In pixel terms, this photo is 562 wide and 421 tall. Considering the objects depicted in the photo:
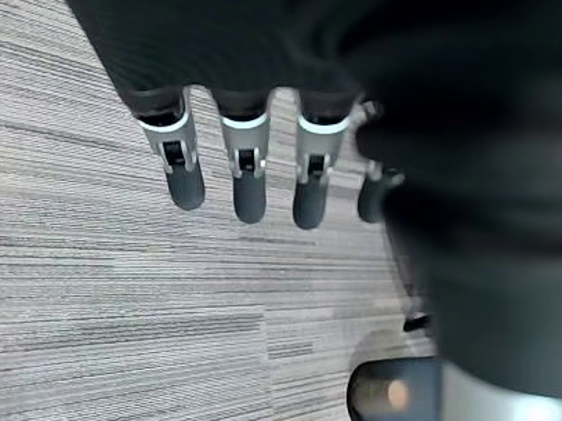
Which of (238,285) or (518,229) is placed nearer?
(518,229)

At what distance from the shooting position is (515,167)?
55 mm

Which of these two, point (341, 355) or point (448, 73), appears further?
point (341, 355)

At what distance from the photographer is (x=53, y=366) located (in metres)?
0.534

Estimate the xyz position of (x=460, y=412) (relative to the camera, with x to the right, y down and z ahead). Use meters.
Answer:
(0.037, 0.042, 0.082)

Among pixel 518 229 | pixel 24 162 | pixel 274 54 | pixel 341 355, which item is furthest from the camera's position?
pixel 341 355

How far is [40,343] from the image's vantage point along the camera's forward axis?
53.5 centimetres

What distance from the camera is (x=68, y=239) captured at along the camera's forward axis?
1.930ft

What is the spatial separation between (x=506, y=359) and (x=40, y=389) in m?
0.592

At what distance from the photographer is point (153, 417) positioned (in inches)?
23.01

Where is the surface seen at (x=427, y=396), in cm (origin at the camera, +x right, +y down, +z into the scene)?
(28.8, 36.6, 78.8)

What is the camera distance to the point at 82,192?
614 mm

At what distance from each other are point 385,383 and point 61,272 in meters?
0.605

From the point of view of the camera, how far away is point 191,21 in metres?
0.086

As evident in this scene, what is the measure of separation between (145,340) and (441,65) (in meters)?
0.624

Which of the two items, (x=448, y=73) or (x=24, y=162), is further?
(x=24, y=162)

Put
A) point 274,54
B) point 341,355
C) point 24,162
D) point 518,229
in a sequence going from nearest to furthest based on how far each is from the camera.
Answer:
point 518,229 → point 274,54 → point 24,162 → point 341,355

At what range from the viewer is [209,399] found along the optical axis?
0.636 m

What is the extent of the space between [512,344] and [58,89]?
0.680m

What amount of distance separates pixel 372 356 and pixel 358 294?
0.135 metres

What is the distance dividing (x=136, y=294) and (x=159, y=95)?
546 millimetres

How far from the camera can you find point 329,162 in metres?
0.168

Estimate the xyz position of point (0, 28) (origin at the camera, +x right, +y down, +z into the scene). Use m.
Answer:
(-0.348, -0.222, 0.612)
